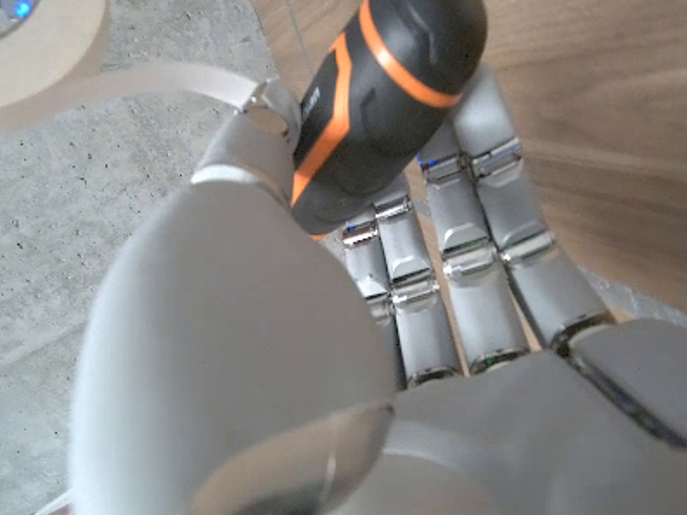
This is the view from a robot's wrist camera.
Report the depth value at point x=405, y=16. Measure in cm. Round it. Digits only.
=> 9
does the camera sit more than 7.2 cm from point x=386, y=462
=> No.
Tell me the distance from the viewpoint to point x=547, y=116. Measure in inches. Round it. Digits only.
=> 9
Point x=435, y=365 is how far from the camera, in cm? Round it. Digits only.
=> 11
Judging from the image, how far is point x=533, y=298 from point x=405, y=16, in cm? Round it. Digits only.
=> 7
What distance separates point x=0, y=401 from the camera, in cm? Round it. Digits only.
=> 78
